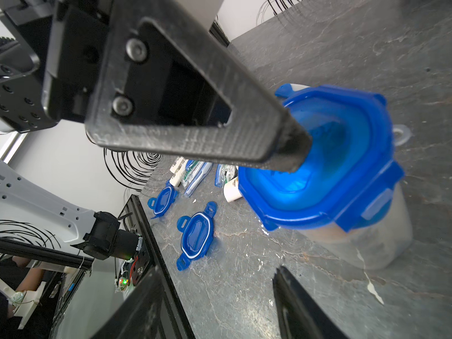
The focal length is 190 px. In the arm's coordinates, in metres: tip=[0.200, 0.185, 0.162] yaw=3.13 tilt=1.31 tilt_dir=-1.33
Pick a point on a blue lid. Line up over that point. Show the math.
Blue lid: pixel (346, 173)
Spot straight below the gripper: (331, 315)
Error right in the picture: about 0.070 m
Error up in the picture: about 0.028 m
Picture right, in the arm's axes = (cos(yaw), sin(yaw)) = (cos(3.13), sin(3.13)) = (-1.000, 0.012)
Picture up, in the arm's axes = (-sin(yaw), cos(yaw)) = (-0.012, -1.000)
Move = error right * picture right + error up * picture up = 0.070 * (-1.000, 0.012) + 0.028 * (-0.012, -1.000) = (-0.070, -0.027) m
Goal = tip + move = (0.200, 0.185) + (-0.070, -0.027) = (0.130, 0.158) m
Length of the move = sqrt((-0.070)^2 + (-0.027)^2) = 0.075 m
Lined up already (within 0.02 m)? 0.075 >= 0.02, so no
